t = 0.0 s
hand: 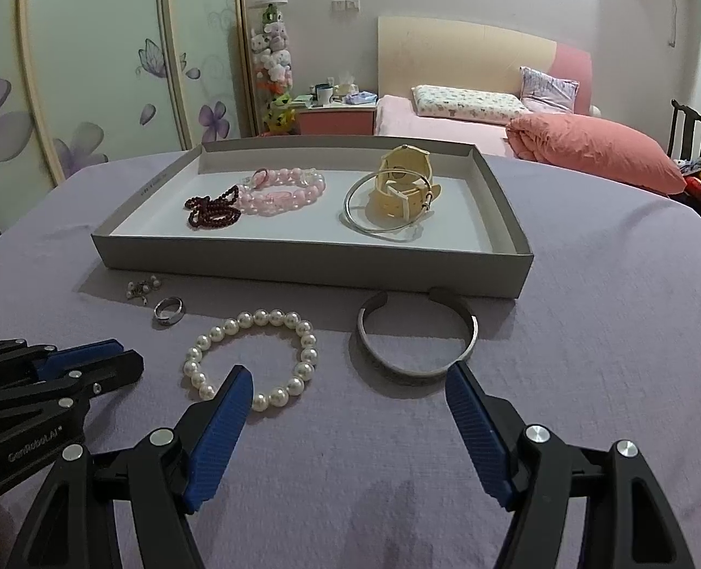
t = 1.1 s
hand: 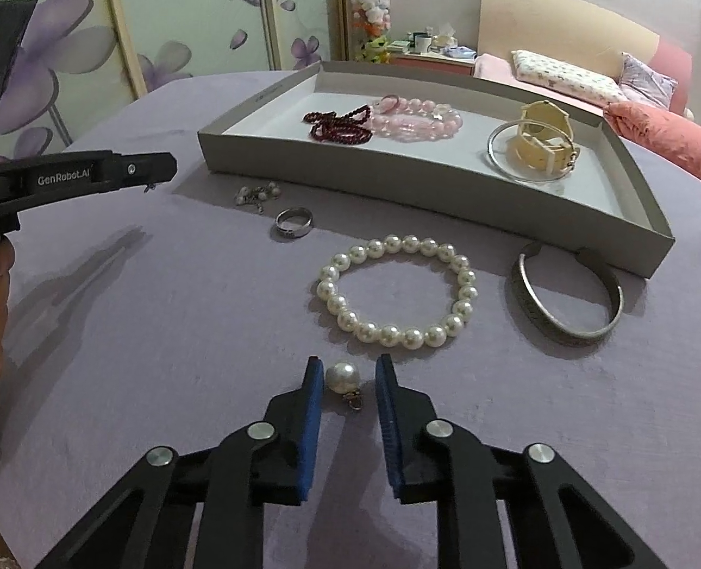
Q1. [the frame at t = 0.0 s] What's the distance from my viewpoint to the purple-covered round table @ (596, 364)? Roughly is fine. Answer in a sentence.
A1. The depth at the purple-covered round table @ (596, 364) is 16 cm.

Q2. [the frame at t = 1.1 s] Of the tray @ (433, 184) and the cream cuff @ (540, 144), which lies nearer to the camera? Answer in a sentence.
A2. Out of the tray @ (433, 184) and the cream cuff @ (540, 144), closest to the camera is the tray.

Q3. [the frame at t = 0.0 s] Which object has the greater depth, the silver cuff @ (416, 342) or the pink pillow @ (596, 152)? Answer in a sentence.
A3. In terms of distance to the camera, between the silver cuff @ (416, 342) and the pink pillow @ (596, 152) the larger belongs to the pink pillow.

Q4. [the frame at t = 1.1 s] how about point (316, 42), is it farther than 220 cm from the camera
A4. No

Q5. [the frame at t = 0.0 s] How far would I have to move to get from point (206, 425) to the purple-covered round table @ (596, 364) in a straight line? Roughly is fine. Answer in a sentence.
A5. A straight line from point (206, 425) to the purple-covered round table @ (596, 364) would be 20 cm long.

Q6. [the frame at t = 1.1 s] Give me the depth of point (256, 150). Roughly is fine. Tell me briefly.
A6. The depth at point (256, 150) is 20 cm.

